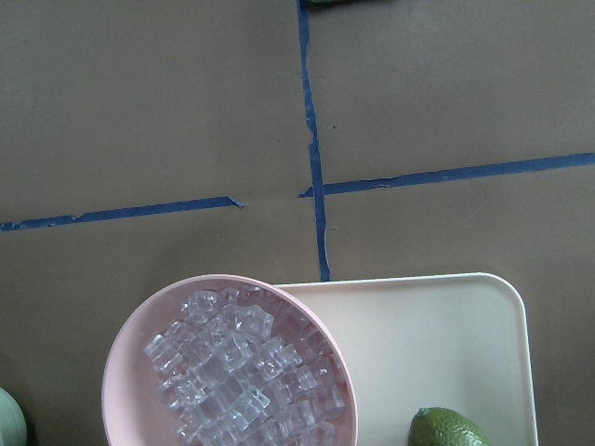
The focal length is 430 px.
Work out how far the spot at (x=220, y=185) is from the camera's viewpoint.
It's about 0.434 m away.
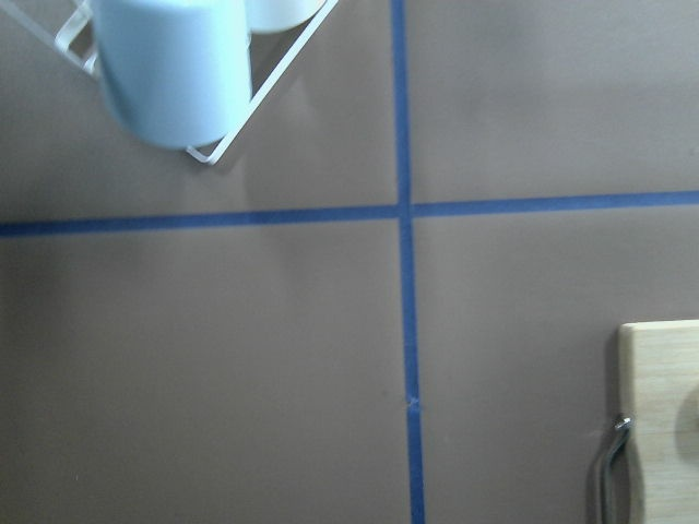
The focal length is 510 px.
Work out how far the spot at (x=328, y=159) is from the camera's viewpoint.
It's about 0.353 m away.
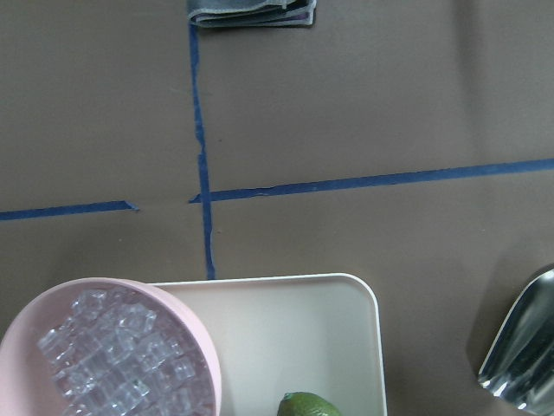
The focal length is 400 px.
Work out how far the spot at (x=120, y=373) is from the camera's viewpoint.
It's about 0.366 m away.
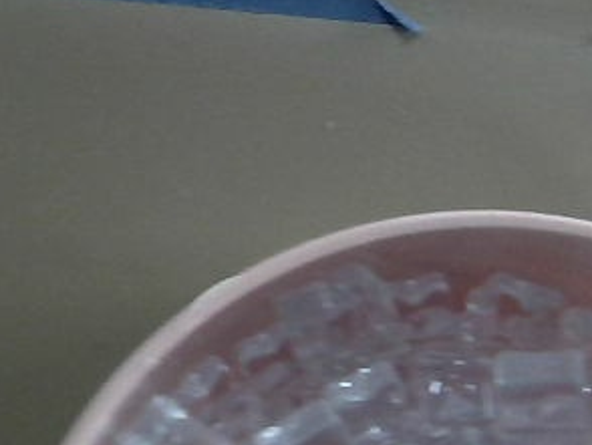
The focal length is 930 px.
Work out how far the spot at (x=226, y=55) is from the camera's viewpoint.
It's about 0.294 m away.
